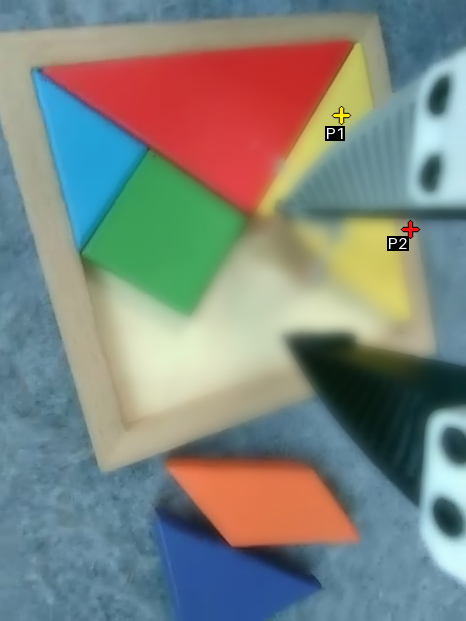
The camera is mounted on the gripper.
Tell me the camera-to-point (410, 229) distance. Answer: ~6.0 inches
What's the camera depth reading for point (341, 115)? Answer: ~5.5 inches
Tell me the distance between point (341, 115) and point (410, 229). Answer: ~1.8 inches
